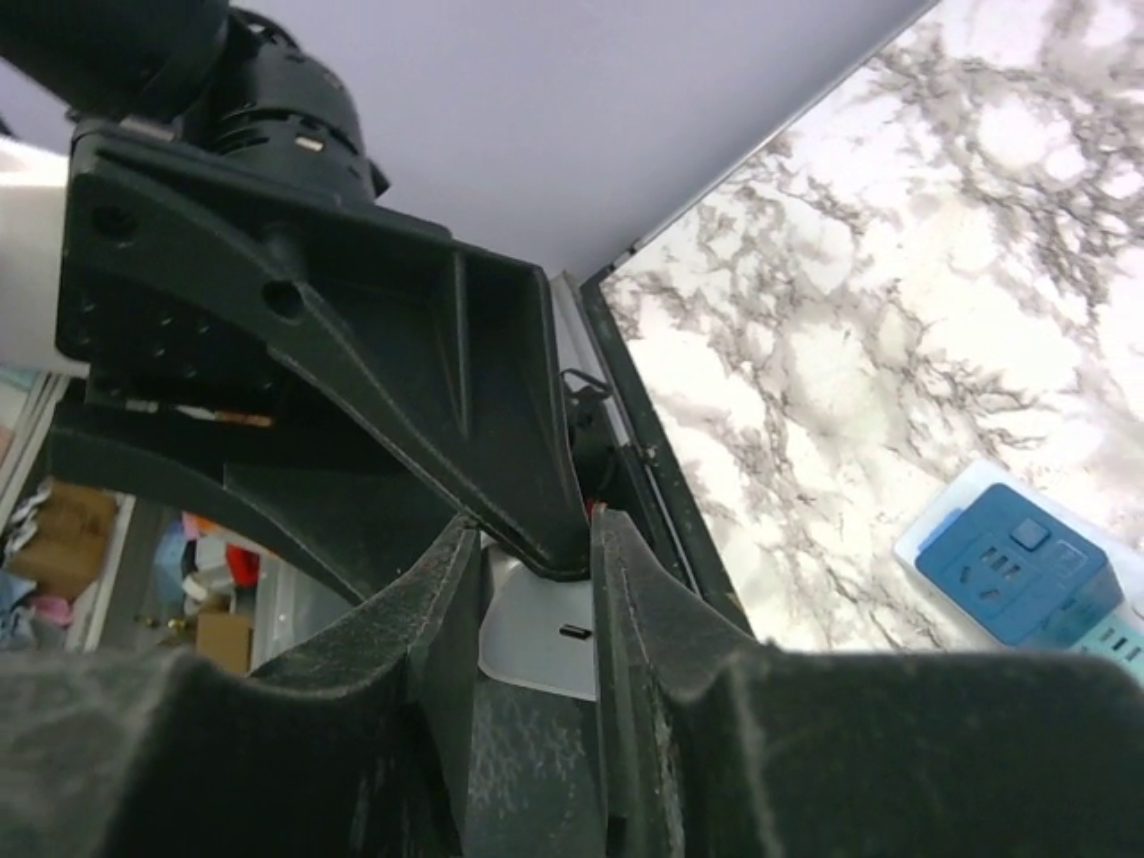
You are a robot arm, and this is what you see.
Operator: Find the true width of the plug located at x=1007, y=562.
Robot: 7.9 centimeters
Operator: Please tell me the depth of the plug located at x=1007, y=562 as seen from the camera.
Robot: 32.2 centimeters
